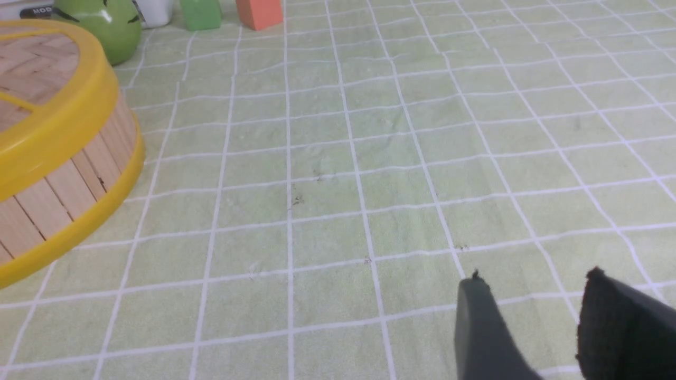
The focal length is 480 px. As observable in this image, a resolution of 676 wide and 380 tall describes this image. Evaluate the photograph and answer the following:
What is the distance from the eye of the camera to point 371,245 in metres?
0.287

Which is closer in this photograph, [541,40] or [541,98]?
[541,98]

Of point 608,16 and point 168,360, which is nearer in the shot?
point 168,360

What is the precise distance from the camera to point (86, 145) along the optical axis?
293 millimetres

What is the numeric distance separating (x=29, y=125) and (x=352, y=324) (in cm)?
20.4

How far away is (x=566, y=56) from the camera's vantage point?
0.428m

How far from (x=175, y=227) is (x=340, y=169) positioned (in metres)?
0.117

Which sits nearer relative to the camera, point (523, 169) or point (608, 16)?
point (523, 169)

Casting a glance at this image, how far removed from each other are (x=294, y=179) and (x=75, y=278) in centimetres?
14.7

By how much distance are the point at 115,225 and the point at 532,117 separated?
308 mm

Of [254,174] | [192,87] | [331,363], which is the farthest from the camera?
[192,87]

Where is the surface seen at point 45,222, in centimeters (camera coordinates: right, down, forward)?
(-17.8, 1.4, 28.4)

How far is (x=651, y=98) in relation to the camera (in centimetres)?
37.4

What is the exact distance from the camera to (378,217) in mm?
303

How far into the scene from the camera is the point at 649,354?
0.269ft

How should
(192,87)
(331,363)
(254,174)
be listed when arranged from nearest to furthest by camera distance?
1. (331,363)
2. (254,174)
3. (192,87)

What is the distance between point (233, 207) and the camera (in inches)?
12.59

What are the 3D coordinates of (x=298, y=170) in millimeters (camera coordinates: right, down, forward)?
(-35, -20, 341)

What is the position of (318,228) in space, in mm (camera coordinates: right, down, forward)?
(-18, 19, 300)

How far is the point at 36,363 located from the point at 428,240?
8.69 inches

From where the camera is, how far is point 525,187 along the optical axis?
31.4cm

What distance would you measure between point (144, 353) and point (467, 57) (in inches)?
13.92

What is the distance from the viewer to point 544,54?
0.434 metres
